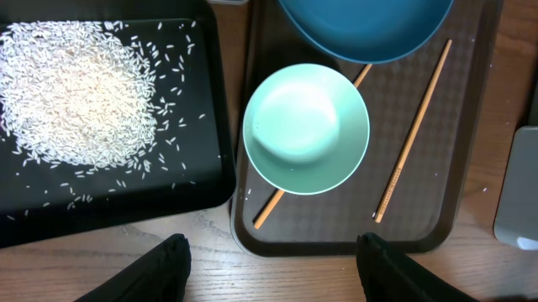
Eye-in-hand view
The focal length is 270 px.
In the gripper's forward direction, the gap from the tips to the black tray at (148,200) measures 5.9 in.
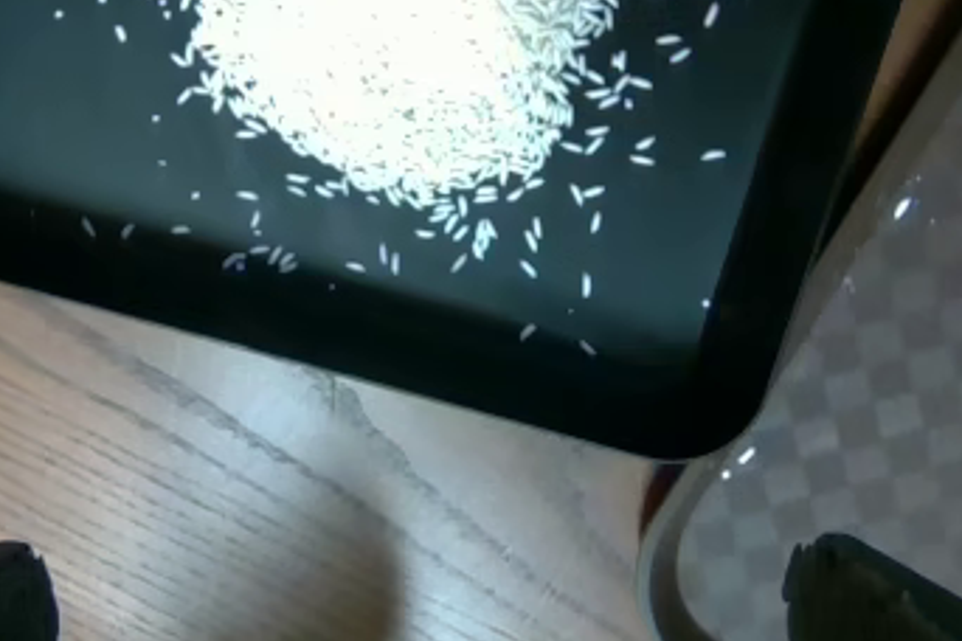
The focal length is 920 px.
In the gripper's forward direction, the gap from the tips to the black tray at (7,139) measures 8.0 in.
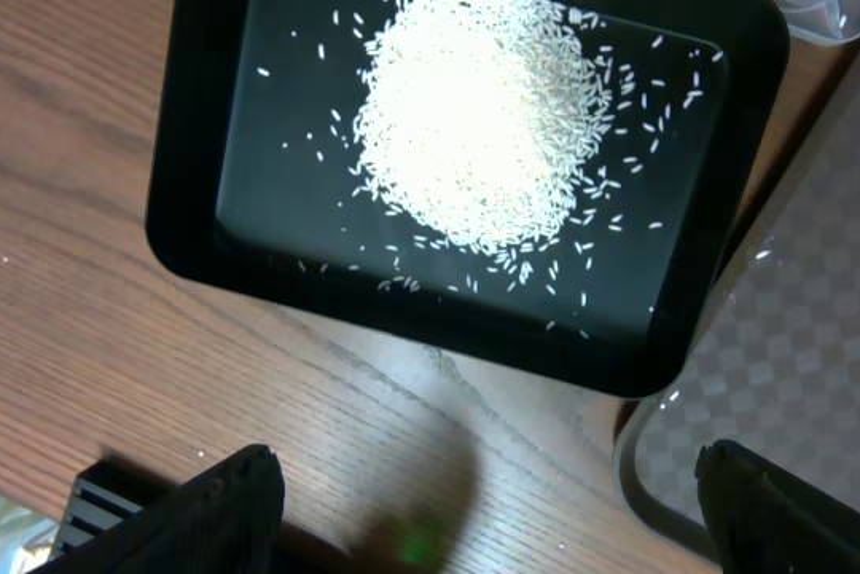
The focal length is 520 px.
In the gripper's forward direction, the gap from the tips to the black tray at (249,225) measures 8.0 in.
